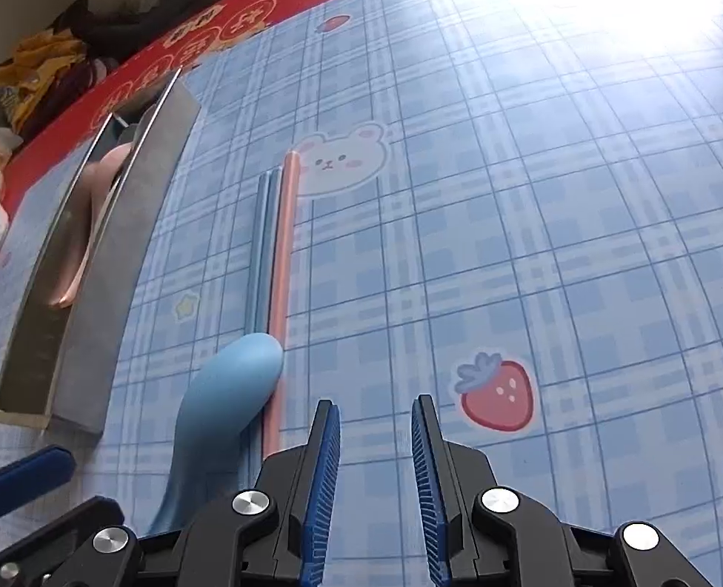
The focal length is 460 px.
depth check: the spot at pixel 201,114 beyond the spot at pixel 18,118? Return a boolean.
false
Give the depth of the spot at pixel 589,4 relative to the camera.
approximately 0.219 m
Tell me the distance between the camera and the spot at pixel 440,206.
approximately 0.192 m
